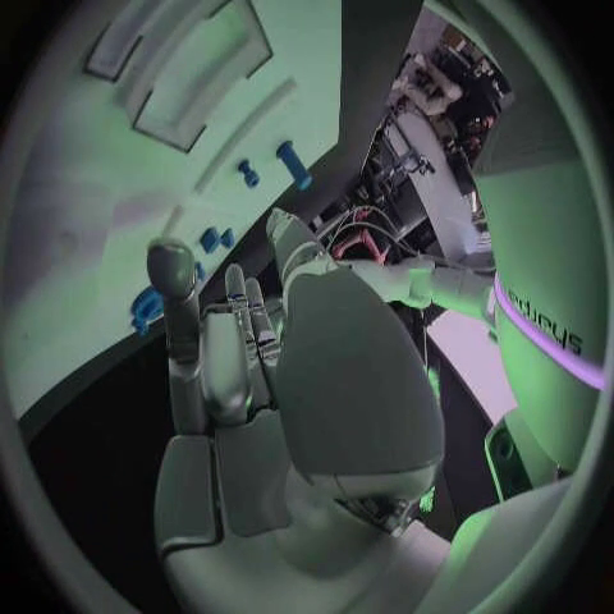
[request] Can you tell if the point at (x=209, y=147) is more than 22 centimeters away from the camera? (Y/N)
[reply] N
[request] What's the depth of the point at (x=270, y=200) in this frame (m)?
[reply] 0.260 meters
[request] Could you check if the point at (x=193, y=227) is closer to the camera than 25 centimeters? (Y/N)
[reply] Y
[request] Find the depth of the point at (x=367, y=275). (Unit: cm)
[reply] 42.4 centimeters
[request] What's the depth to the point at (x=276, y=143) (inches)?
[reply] 5.7 inches
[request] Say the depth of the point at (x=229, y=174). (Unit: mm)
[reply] 135 millimeters
